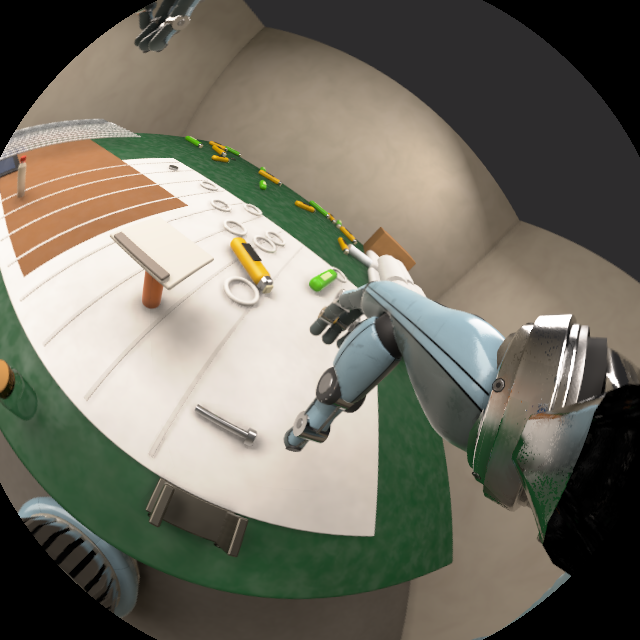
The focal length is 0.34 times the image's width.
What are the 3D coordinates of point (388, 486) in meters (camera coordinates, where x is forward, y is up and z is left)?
(0.412, -0.419, -0.172)

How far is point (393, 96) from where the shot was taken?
1391mm

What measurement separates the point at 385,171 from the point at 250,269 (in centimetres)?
227.1

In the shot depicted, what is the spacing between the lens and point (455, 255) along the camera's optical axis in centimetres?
234.0

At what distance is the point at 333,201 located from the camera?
2.27 m

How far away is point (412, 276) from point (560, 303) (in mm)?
1864

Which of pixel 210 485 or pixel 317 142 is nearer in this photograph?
pixel 210 485

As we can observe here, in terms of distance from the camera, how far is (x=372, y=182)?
2069mm

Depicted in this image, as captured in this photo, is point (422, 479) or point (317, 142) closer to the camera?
point (422, 479)

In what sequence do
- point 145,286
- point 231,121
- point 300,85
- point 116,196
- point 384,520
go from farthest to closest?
point 231,121 > point 300,85 > point 116,196 > point 384,520 > point 145,286

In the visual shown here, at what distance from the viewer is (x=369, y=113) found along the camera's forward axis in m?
1.58

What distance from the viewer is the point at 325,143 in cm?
187.8

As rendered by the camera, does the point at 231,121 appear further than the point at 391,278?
Yes

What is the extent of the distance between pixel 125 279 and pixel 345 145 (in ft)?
8.29

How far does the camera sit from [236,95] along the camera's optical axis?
151.9cm

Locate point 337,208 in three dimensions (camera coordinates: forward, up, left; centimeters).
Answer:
(230.9, 131.1, -20.6)

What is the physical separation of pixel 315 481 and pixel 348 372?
1.153 ft

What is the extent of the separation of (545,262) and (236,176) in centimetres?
291.8

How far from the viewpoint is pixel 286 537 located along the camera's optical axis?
0.728 ft

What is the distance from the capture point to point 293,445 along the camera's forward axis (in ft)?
0.44

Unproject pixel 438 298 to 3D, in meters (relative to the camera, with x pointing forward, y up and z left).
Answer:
(2.714, 0.301, -1.661)

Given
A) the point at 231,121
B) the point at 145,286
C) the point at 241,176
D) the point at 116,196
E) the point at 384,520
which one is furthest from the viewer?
the point at 231,121

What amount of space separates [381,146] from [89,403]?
2.82m
